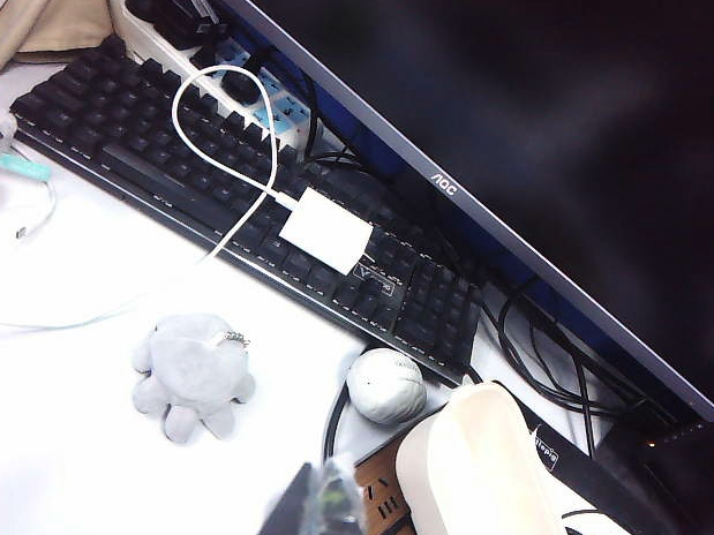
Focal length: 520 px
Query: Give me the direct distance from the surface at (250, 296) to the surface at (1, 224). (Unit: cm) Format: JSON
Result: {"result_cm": 18.4}
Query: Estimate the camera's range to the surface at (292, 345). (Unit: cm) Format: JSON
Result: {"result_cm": 44.0}
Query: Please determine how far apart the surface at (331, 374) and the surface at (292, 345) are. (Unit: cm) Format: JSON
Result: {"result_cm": 4.1}
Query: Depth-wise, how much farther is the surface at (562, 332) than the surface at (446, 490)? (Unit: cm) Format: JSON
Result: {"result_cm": 28.9}
